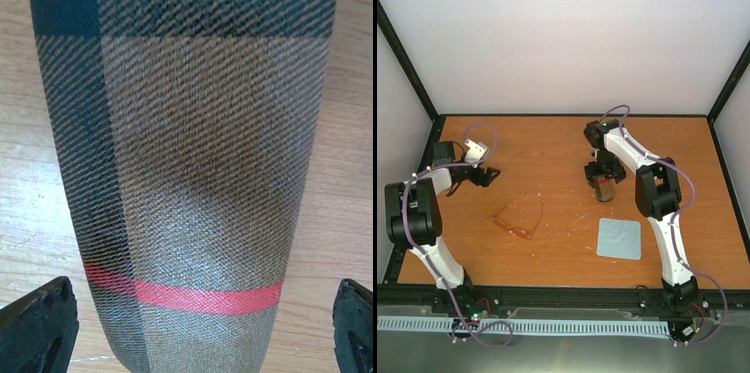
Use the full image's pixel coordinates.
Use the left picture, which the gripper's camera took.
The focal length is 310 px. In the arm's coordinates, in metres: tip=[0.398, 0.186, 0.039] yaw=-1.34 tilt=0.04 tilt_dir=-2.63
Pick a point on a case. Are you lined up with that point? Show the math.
Case: pixel (193, 179)
Spot straight below the gripper: (205, 288)
Offset right in the picture ≈ -0.003 m
Offset up in the picture ≈ 0.046 m
Picture right, in the arm's axes = (cos(yaw), sin(yaw)) = (cos(-1.34), sin(-1.34)) = (0.229, -0.973)
Picture up, in the arm's axes = (-sin(yaw), cos(yaw)) = (0.973, 0.229)
Move = offset right × picture right + offset up × picture up = -0.003 × (0.229, -0.973) + 0.046 × (0.973, 0.229) = (0.044, 0.013) m
New position = tip + move = (0.398, 0.186) + (0.044, 0.013) = (0.442, 0.199) m
Distance to move = √(0.044² + 0.013²) = 0.046 m
Lined up (within 0.02 m)? 0.046 ≥ 0.02, so no
